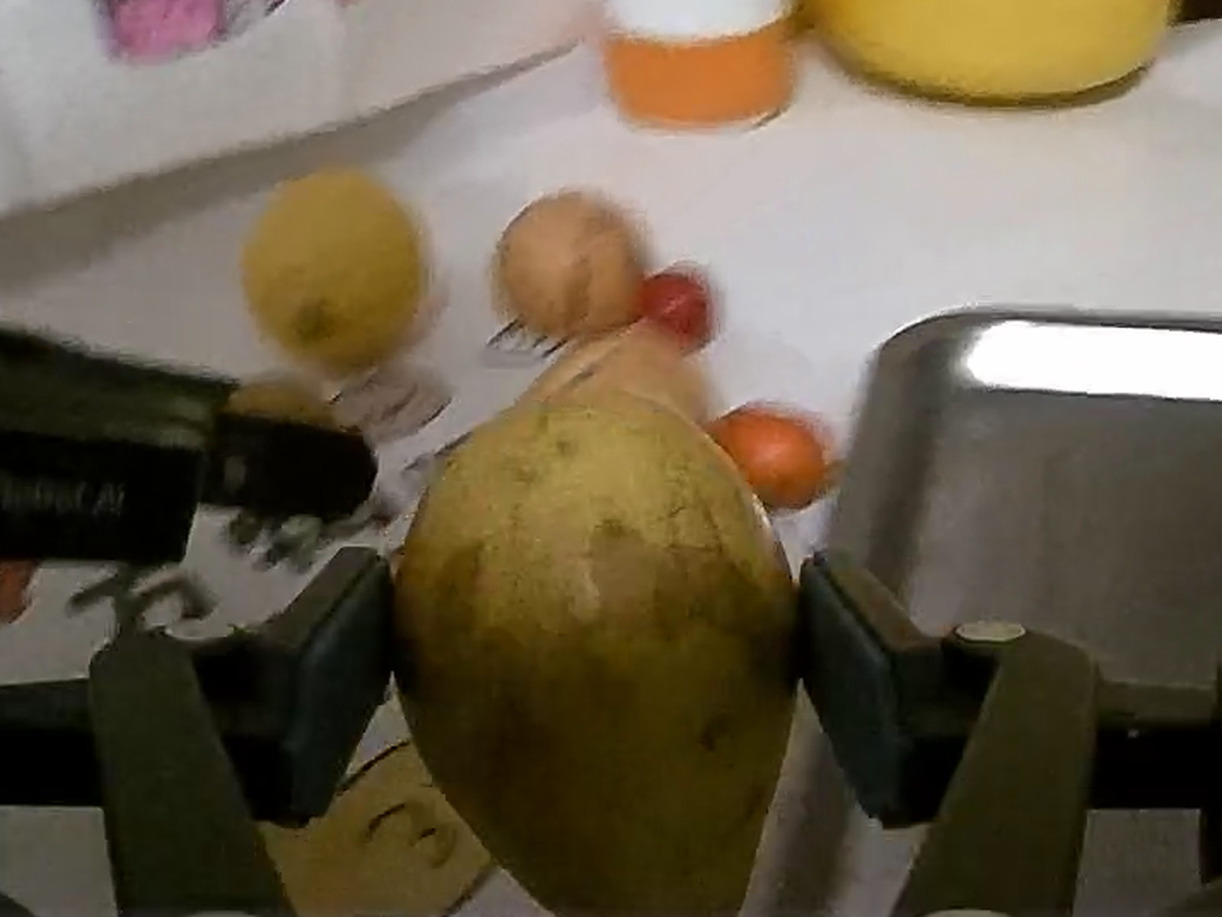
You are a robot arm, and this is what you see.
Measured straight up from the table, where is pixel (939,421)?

Its height is 0 millimeters.

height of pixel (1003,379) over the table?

It's 0 millimeters up.

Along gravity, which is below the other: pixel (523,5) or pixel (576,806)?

It's pixel (523,5).

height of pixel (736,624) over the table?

It's 109 millimeters up.

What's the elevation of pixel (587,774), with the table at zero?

It's 99 millimeters up.

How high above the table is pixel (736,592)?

Its height is 111 millimeters.

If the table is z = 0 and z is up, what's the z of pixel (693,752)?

It's 100 millimeters up.

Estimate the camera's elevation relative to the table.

It's 202 millimeters up.

